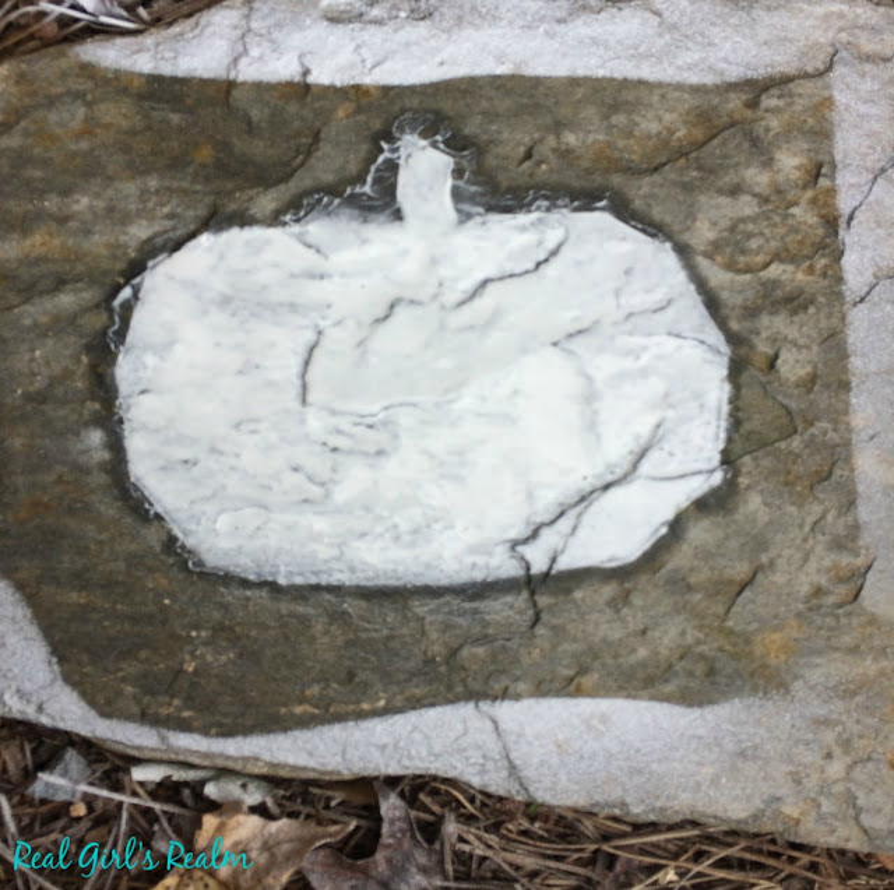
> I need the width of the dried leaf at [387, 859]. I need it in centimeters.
5.5 centimeters, roughly.
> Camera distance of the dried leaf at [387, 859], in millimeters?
Around 635 millimeters.
